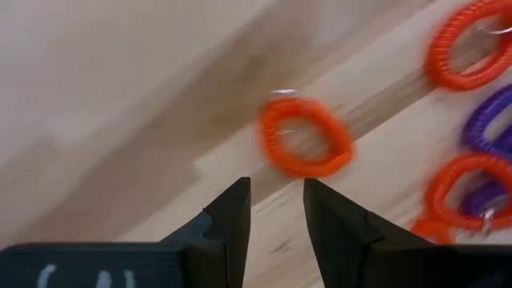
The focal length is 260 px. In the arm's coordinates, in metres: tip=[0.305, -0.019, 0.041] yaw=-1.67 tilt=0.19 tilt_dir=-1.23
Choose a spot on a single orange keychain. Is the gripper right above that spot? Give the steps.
Single orange keychain: at (305, 137)
Where the gripper would land: (266, 164)
Offset right in the picture ≈ 0.022 m
Offset up in the picture ≈ 0.014 m
Picture right, in the arm's axes = (cos(yaw), sin(yaw)) = (cos(-1.67), sin(-1.67)) = (-0.099, -0.995)
Picture up, in the arm's axes = (-sin(yaw), cos(yaw)) = (0.995, -0.099)
Move = offset right * picture right + offset up * picture up = 0.022 * (-0.099, -0.995) + 0.014 * (0.995, -0.099) = (0.012, -0.023) m
New position = tip + move = (0.305, -0.019) + (0.012, -0.023) = (0.317, -0.042) m
Length of the move = sqrt(0.012^2 + (-0.023)^2) = 0.026 m
Lined up (within 0.02 m)? 0.026 >= 0.02, so no
